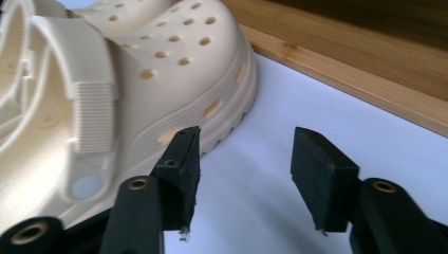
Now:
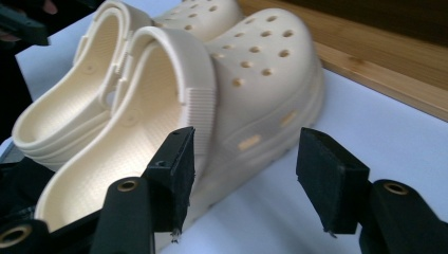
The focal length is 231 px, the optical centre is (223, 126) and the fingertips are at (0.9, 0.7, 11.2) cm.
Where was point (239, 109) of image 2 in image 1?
[150, 101]
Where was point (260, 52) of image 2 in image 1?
[180, 41]
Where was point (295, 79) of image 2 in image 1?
[215, 67]
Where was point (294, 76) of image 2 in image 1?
[214, 64]
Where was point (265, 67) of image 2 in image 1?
[183, 56]
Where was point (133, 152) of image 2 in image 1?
[55, 155]
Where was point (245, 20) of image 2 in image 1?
[171, 9]
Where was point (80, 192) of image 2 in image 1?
out of view
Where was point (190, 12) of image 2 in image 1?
[118, 1]
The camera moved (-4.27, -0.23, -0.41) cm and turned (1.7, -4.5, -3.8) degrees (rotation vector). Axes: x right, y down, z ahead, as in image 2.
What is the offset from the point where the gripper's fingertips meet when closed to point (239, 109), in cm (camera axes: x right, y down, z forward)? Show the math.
In image 1: (150, 101)
Lens distortion: small
Corrected for the turn = (150, 101) rotated by (-1.7, 4.5, 3.8) degrees = (171, 104)
Disparity in x = 171 - 239 = -68 px
Pixels from centre = 171 - 223 = -52 px
Depth = (focal length * move right - pixels from centre * move ahead) / disparity = (231 * (-4.27) - (-52) * (-0.41)) / (-68) = (-986.37 - 21.32) / (-68) = -1007.69 / (-68) = 14.8 cm
Right of the camera = (x - centre x) * depth / focal length = (239 - 223) * 14.8 / 231 = 1.0 cm
Down from the camera = (y - centre y) * depth / focal length = (109 - 126) * 14.8 / 231 = -1.1 cm
From the fingertips = (right, down, depth) - fingertips = (1.0, -1.1, 14.8) - (0.9, 0.7, 11.2) = (0.1, -1.8, 3.6) cm
Is that point where the fingertips would close? no
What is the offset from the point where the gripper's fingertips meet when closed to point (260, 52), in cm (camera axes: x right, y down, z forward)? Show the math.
In image 1: (180, 41)
Lens distortion: small
Corrected for the turn = (180, 41) rotated by (-1.7, 4.5, 3.8) degrees = (204, 48)
Disparity in x = 204 - 260 = -56 px
Pixels from centre = 204 - 223 = -19 px
Depth = (focal length * move right - pixels from centre * move ahead) / disparity = (231 * (-4.27) - (-19) * (-0.41)) / (-56) = (-986.37 - 7.79) / (-56) = -994.16 / (-56) = 17.8 cm
Right of the camera = (x - centre x) * depth / focal length = (260 - 223) * 17.8 / 231 = 2.9 cm
Down from the camera = (y - centre y) * depth / focal length = (52 - 126) * 17.8 / 231 = -5.7 cm
From the fingertips = (right, down, depth) - fingertips = (2.9, -5.7, 17.8) - (0.9, 0.7, 11.2) = (2.0, -6.4, 6.6) cm
Is that point where the fingertips would close? no
